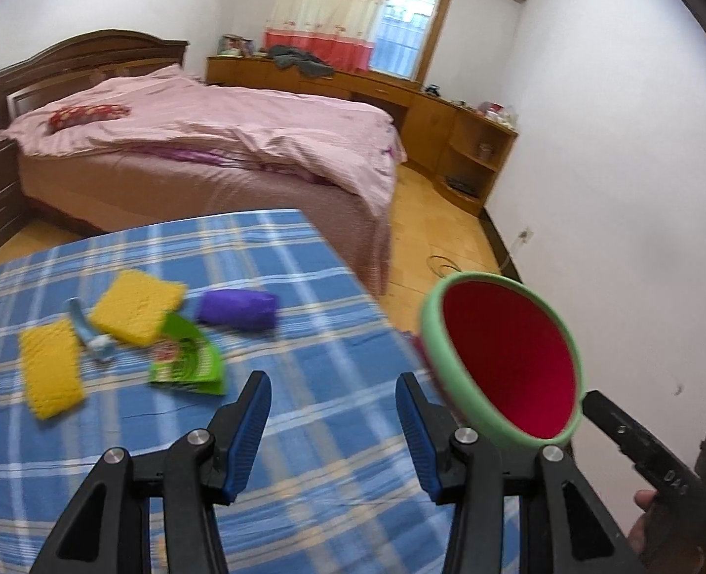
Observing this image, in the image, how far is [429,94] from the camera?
2657 mm

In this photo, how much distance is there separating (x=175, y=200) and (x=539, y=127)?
210.6cm

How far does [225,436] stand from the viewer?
0.069 meters

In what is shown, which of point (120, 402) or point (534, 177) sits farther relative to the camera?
point (534, 177)

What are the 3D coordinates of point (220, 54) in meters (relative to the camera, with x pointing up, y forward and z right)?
(2.681, 2.456, -1.441)

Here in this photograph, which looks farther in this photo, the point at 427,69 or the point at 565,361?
the point at 427,69

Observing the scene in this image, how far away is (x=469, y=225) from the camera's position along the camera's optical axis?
2.184 meters

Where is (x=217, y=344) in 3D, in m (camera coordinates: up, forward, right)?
(-0.048, 0.233, -0.113)

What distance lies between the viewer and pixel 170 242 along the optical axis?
313mm

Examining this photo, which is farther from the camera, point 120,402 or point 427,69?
point 427,69

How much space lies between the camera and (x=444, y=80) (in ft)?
8.604

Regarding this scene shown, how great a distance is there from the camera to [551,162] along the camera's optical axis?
54.70 inches

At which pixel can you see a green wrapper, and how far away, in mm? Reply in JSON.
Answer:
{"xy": [188, 361], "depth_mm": 206}

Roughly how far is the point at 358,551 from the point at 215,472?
0.500 ft

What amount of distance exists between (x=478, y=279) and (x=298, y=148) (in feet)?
1.939

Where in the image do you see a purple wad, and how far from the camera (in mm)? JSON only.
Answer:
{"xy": [237, 309], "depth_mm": 243}

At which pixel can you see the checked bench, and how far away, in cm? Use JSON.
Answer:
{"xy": [290, 516], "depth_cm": 14.9}

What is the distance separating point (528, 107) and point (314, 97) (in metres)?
1.611

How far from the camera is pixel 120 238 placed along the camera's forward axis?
0.968 feet

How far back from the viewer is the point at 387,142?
134.8 cm
